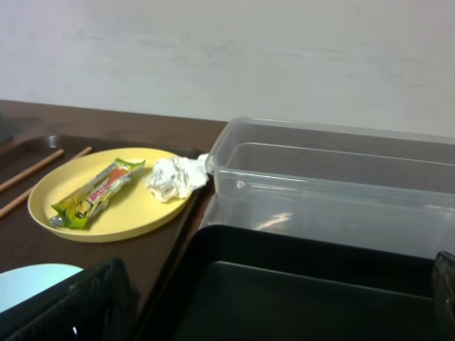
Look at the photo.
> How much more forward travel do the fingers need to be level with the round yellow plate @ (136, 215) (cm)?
22.5cm
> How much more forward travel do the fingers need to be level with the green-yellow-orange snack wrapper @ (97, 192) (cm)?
24.2cm
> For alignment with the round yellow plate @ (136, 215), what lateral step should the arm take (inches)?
6.3in to the left
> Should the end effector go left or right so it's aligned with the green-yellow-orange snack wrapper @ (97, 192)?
Left
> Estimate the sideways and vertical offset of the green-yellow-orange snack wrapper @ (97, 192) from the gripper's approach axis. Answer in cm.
20.8cm to the left / 10.3cm down
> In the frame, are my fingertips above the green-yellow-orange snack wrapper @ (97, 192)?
No
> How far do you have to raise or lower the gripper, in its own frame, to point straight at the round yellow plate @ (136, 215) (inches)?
4.9in down
